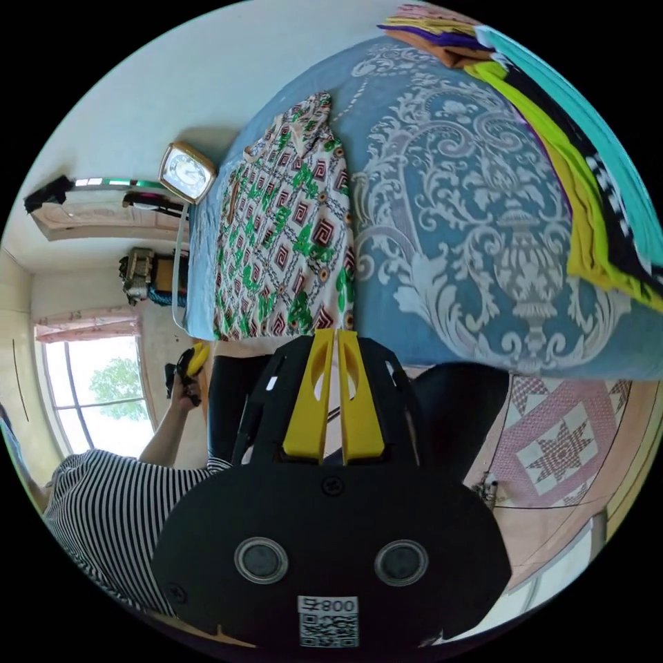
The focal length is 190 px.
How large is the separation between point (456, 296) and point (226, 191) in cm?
111.8

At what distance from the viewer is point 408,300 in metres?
0.254

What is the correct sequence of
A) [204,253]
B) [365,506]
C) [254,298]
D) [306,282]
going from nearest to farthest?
[365,506] → [306,282] → [254,298] → [204,253]

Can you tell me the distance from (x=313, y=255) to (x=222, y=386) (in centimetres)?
52.7

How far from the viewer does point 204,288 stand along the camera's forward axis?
3.110 feet

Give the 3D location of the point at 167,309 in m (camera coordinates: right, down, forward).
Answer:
(-3.393, -0.592, 3.057)

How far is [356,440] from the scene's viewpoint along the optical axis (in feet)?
0.205

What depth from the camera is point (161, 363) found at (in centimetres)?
300.8

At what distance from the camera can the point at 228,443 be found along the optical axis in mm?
511

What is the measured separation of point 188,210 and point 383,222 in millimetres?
1899

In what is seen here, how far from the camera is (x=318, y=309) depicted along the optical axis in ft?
1.182

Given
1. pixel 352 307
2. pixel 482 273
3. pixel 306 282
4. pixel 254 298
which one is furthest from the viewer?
pixel 254 298

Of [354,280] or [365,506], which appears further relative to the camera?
[354,280]

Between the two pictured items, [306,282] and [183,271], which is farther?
[183,271]

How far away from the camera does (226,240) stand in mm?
726

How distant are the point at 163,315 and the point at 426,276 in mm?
4525

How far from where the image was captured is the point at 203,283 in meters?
0.957

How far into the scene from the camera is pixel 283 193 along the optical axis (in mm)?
440

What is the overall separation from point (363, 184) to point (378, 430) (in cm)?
39.4

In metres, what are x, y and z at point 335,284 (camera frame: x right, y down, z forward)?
(0.002, -0.095, 0.335)

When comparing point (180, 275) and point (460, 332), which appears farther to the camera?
point (180, 275)

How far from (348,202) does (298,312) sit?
0.772 ft

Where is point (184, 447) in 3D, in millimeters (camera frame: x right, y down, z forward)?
(-3188, 2322, 2975)
